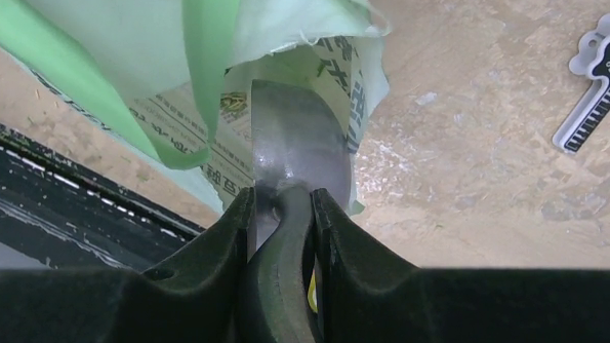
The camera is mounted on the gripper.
Query: from the fingertips, is the flat grey strip at pixel (292, 137) under 2 in away
A: Yes
B: No
Result: A: Yes
